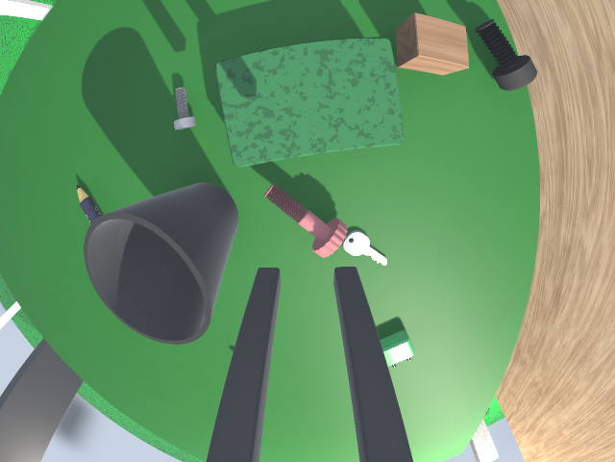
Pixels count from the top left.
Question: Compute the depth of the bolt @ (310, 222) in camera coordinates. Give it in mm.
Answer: about 163 millimetres

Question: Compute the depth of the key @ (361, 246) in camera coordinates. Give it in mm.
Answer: about 189 millimetres

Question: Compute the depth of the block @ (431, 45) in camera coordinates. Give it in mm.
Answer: about 100 millimetres

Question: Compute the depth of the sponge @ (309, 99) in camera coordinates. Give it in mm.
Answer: about 118 millimetres

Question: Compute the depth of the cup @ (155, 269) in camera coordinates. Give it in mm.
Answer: about 142 millimetres

